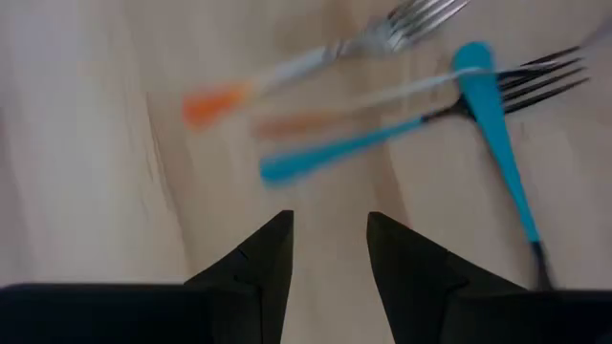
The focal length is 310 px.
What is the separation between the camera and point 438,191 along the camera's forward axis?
6.91 inches

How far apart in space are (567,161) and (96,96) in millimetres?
291

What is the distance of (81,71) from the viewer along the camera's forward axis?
0.686ft

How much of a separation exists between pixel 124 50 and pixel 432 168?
211 millimetres

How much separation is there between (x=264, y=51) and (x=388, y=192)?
0.11 metres

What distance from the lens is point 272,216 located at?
0.19m

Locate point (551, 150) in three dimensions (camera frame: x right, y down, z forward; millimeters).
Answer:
(133, -14, 168)

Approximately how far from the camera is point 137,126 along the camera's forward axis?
0.20 meters

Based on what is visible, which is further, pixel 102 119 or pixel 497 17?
pixel 102 119

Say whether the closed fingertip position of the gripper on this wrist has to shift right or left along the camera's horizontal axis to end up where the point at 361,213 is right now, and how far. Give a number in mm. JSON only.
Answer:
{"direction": "right", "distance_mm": 21}

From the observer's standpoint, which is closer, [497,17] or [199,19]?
[497,17]

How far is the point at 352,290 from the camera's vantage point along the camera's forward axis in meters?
0.18

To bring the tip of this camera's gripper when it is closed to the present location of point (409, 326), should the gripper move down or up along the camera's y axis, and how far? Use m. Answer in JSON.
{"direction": "down", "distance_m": 0.018}

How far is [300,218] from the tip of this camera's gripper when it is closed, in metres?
0.08

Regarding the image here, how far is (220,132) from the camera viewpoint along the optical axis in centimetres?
19.4

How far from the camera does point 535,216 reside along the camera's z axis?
168mm

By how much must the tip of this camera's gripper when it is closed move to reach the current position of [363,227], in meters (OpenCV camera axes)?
(0.023, 0.012, 0.072)

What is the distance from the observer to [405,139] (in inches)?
7.02

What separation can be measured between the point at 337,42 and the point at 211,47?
79mm

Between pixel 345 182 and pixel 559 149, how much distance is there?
11.8 cm

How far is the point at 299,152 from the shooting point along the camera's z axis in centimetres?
18.7

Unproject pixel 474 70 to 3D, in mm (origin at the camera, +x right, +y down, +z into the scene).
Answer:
(94, -59, 173)

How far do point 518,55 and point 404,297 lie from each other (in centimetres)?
16.3

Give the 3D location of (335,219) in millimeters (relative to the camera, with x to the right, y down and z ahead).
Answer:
(16, 26, 184)
